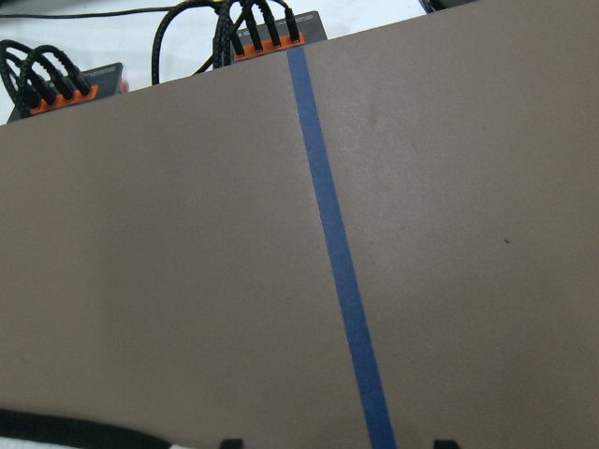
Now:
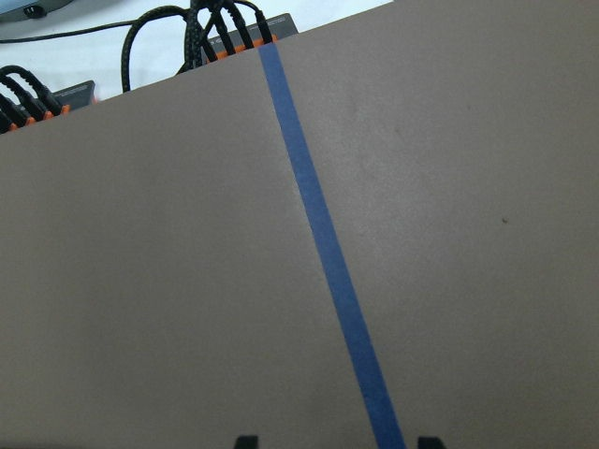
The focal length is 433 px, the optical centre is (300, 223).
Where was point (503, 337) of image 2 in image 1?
[494, 350]
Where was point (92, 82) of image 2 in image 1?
[120, 64]
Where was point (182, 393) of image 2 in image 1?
[194, 375]
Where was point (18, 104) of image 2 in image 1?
[48, 80]
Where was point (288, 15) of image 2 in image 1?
[316, 13]
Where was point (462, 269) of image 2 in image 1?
[463, 284]
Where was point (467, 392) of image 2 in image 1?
[456, 398]
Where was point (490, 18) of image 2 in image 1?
[514, 40]
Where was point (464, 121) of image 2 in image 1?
[479, 141]
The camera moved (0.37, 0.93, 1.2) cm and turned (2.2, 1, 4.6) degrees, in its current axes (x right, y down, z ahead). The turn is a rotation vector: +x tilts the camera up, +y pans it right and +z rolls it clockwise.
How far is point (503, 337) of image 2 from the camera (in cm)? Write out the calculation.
Same point in image 1: (494, 350)
Lens distortion: small
With the camera's turn undone = (494, 350) rotated by (-2.2, -1, -4.6) degrees = (497, 351)
Parallax in y = 351 - 337 = 14 px
Pixels from centre = 351 - 223 = 128 px
Depth = (focal length * move down - pixels from centre * move ahead) / parallax = (433 * 0.93 - 128 * 1.2) / 14 = (402.69 - 153.6) / 14 = 249.09 / 14 = 17.8 cm
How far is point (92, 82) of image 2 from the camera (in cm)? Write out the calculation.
Same point in image 1: (120, 64)
Lens distortion: small
With the camera's turn undone = (120, 64) rotated by (-2.2, -1, -4.6) degrees = (102, 97)
Parallax in y = 97 - 82 = 15 px
Pixels from centre = 97 - 223 = -126 px
Depth = (focal length * move down - pixels from centre * move ahead) / parallax = (433 * 0.93 - (-126) * 1.2) / 15 = (402.69 - (-151.2)) / 15 = 553.89 / 15 = 36.9 cm
